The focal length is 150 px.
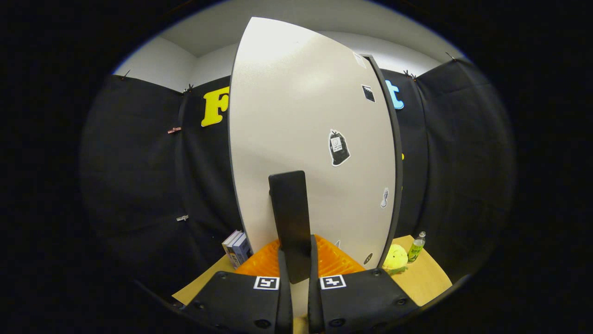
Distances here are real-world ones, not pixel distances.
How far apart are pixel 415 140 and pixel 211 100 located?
146.3 centimetres

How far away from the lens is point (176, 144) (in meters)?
0.83

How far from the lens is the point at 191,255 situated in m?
0.81

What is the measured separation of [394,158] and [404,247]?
0.69 m

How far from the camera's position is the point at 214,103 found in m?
0.83

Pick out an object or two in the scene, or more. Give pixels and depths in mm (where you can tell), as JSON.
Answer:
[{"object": "tall white shoe cabinet door", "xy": [305, 139]}, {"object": "green label", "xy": [417, 248], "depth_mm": 439}, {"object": "soft yellow round toy", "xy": [395, 259], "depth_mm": 464}, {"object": "long black flat handle", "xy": [289, 218]}]

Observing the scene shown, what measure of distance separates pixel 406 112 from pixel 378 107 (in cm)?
82.0

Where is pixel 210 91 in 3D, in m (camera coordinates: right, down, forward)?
(-0.664, -0.692, 0.816)

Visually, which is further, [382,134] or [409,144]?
[409,144]

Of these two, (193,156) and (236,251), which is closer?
(236,251)

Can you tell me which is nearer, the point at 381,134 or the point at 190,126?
the point at 381,134

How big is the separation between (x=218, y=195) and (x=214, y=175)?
157 mm

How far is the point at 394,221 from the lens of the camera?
1.104 ft

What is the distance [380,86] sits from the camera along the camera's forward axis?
11.48 inches

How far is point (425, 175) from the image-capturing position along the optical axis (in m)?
0.82

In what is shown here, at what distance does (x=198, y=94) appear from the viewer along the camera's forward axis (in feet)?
2.67

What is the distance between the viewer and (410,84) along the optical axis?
748mm

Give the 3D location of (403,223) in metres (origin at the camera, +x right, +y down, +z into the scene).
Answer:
(0.768, 0.429, 0.882)
